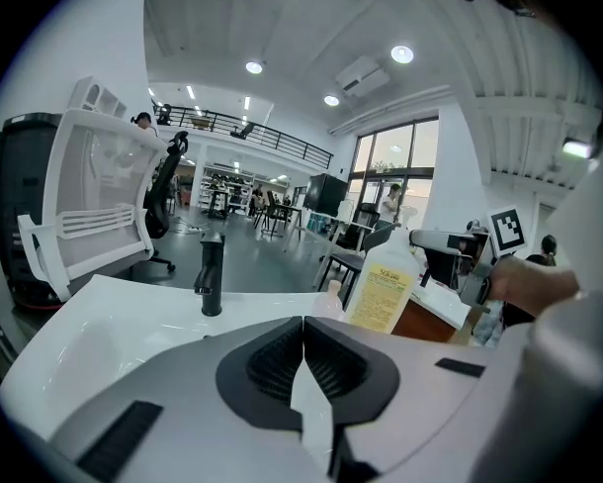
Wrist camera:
| depth margin point (227, 234) over point (198, 308) | 233 cm |
| depth reading for point (343, 342) | 7 cm |
| point (199, 202) distance from point (187, 216) | 189 cm |
| point (187, 216) distance from viewpoint | 308 cm |
| point (199, 202) depth estimate | 458 cm |
| depth at point (367, 178) | 489 cm |
| point (328, 198) z-depth | 177 cm |
